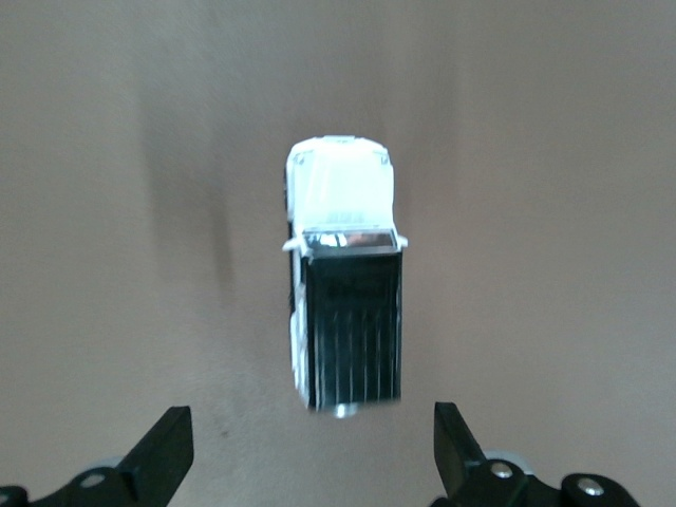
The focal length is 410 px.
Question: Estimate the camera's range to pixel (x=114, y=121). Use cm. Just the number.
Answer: 18.9

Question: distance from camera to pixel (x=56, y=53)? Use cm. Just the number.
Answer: 18.0

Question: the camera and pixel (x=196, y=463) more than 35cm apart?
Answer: no

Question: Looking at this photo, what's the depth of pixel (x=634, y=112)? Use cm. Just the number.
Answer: 23.8

